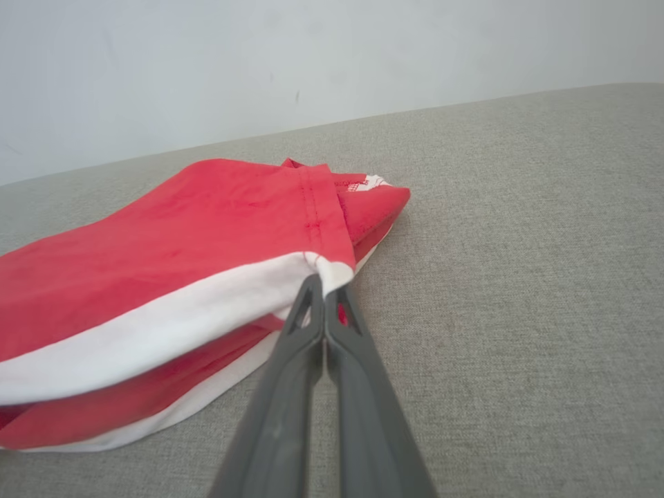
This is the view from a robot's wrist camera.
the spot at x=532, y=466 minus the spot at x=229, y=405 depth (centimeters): -4
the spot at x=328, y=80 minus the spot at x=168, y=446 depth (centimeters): 39
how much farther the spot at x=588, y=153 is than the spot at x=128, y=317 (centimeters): 12
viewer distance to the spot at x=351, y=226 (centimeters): 17
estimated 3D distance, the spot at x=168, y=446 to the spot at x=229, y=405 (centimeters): 3
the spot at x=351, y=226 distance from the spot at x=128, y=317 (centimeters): 10
